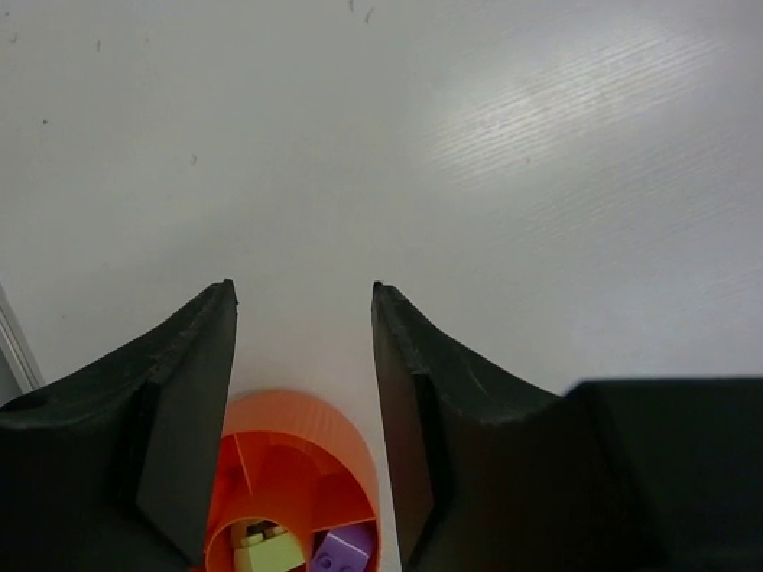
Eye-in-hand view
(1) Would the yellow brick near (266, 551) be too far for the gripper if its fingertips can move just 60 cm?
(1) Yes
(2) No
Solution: 2
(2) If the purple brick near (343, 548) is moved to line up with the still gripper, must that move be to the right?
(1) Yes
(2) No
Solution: 2
